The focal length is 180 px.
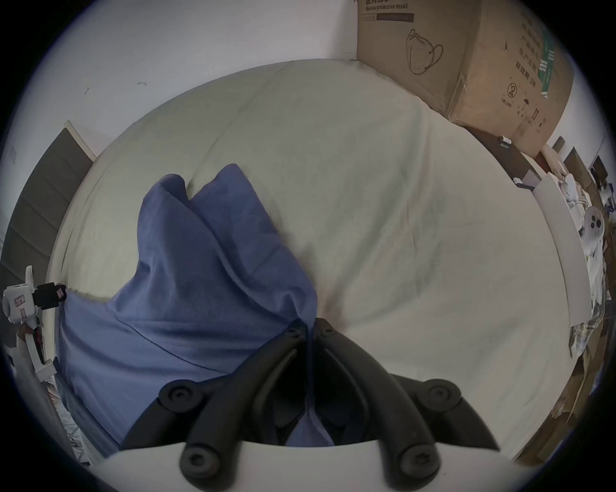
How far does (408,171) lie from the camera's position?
15.6cm

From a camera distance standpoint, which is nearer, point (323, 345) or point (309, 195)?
point (323, 345)

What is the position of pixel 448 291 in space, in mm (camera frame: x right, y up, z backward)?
(106, -34, -108)

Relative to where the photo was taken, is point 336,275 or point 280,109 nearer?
point 336,275

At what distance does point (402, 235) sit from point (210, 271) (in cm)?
14.7

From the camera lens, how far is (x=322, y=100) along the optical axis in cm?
23.2

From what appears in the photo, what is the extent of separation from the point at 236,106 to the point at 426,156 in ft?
1.051

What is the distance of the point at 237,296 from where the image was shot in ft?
0.381

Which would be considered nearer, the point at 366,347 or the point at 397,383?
the point at 397,383

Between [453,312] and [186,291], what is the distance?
0.647 feet

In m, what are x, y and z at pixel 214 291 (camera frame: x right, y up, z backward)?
(-0.066, -0.032, -0.116)

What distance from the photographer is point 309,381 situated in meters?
0.082

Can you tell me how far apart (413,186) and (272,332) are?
6.72 inches

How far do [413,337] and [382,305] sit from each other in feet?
0.106

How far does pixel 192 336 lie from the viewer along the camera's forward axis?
0.104m

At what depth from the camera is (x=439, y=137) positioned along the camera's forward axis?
18.7 centimetres

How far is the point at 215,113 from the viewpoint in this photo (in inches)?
9.85

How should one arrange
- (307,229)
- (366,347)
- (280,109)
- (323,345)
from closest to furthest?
(323,345)
(366,347)
(307,229)
(280,109)

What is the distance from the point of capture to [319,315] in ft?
0.361

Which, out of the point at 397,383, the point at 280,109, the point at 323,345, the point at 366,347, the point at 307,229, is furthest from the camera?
the point at 280,109

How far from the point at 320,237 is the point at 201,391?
0.380ft

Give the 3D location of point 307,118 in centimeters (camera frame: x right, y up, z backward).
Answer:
(0.0, 17.1, -20.5)

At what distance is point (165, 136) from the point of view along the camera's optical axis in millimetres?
248
